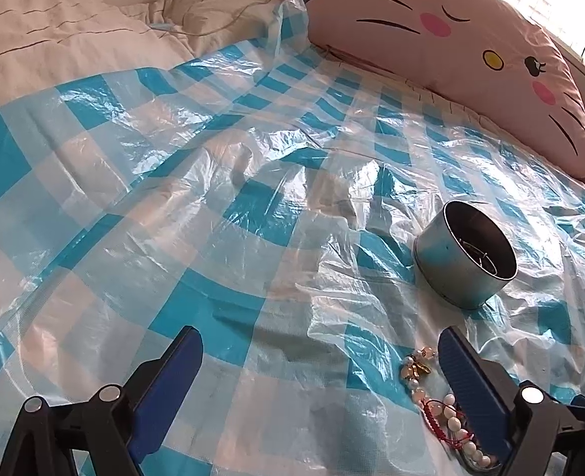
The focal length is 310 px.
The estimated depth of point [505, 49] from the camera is 62.0 centimeters.
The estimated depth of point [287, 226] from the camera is 25.5 centimeters.
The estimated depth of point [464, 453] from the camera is 13.4 centimeters.
